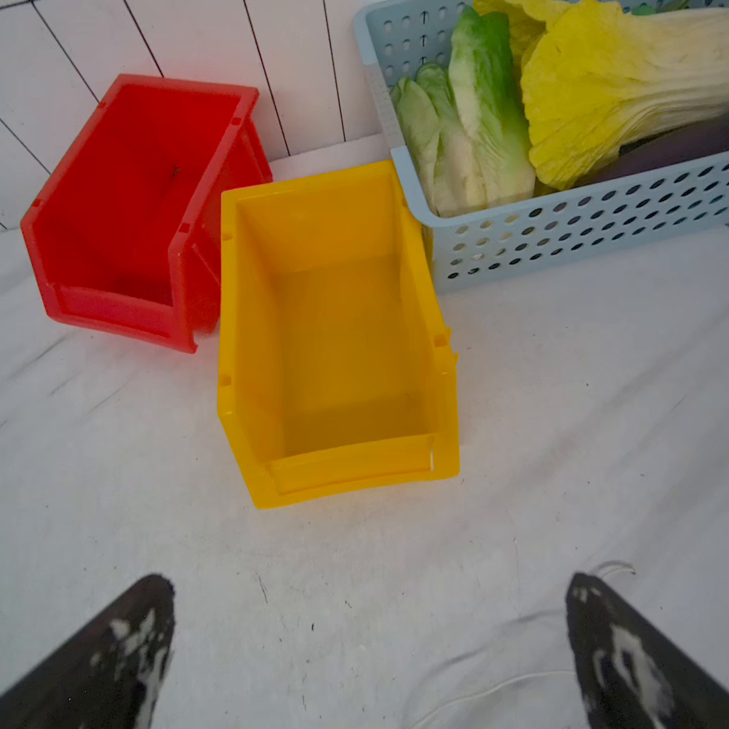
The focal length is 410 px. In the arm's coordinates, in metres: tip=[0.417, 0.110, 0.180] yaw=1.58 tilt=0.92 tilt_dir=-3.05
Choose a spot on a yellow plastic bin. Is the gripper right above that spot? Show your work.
Yellow plastic bin: at (335, 388)
Going straight down, the gripper lands at: (401, 584)
Error right in the image ≈ -0.042 m
Error up in the image ≈ 0.114 m
Image right, in the arm's axes = (cos(yaw), sin(yaw)) = (cos(1.58), sin(1.58)) = (-0.009, 1.000)
Image up, in the arm's axes = (-sin(yaw), cos(yaw)) = (-1.000, -0.009)
Move = error right × image right + error up × image up = -0.042 × (-0.009, 1.000) + 0.114 × (-1.000, -0.009) = (-0.114, -0.043) m
Goal = tip + move = (0.417, 0.110) + (-0.114, -0.043) = (0.303, 0.067) m
Length of the move = √((-0.114)² + (-0.043)²) = 0.122 m
Lined up (within 0.02 m)? 0.122 ≥ 0.02, so no
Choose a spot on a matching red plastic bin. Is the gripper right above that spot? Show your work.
Matching red plastic bin: at (121, 223)
Going straight down, the gripper lands at: (401, 584)
Error right in the image ≈ -0.222 m
Error up in the image ≈ 0.248 m
Image right, in the arm's axes = (cos(yaw), sin(yaw)) = (cos(1.58), sin(1.58)) = (-0.009, 1.000)
Image up, in the arm's axes = (-sin(yaw), cos(yaw)) = (-1.000, -0.009)
Move = error right × image right + error up × image up = -0.222 × (-0.009, 1.000) + 0.248 × (-1.000, -0.009) = (-0.246, -0.224) m
Goal = tip + move = (0.417, 0.110) + (-0.246, -0.224) = (0.171, -0.114) m
Length of the move = √((-0.246)² + (-0.224)²) = 0.333 m
Lined up (within 0.02 m)? 0.333 ≥ 0.02, so no
